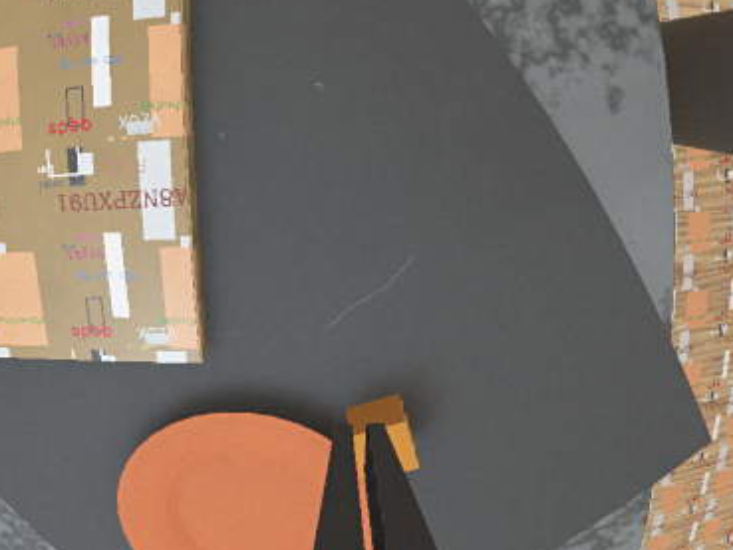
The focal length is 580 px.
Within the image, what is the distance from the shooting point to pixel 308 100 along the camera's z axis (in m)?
0.233

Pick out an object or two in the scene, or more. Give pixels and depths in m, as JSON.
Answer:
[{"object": "plate", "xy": [231, 509], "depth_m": 0.284}, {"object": "cube", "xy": [394, 421], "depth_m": 0.250}, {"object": "book", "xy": [62, 137], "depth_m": 0.218}]

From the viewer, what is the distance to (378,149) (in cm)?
24.1

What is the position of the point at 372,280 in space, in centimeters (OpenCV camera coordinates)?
(0.3, 0.3, 25.7)

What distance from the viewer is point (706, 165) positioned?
3.404 feet

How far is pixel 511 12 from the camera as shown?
0.748 ft

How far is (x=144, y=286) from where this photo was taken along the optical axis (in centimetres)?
23.9

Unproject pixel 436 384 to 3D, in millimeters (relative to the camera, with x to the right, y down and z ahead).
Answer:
(34, 52, 273)

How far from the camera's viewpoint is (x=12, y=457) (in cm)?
27.5

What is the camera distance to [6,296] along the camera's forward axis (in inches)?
9.29

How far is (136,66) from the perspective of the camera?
212 mm
